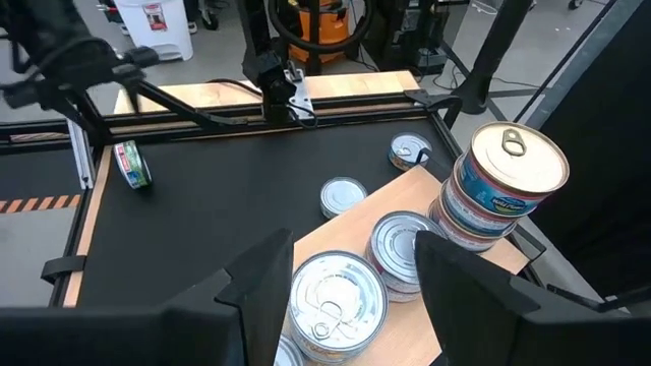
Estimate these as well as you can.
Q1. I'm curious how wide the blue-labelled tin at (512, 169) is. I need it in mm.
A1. around 76 millimetres

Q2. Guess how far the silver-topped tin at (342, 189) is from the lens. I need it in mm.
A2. around 611 millimetres

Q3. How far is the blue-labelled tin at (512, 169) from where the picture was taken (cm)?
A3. around 29.0 centimetres

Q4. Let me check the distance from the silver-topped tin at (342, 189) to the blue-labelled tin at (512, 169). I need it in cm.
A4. around 34.9 centimetres

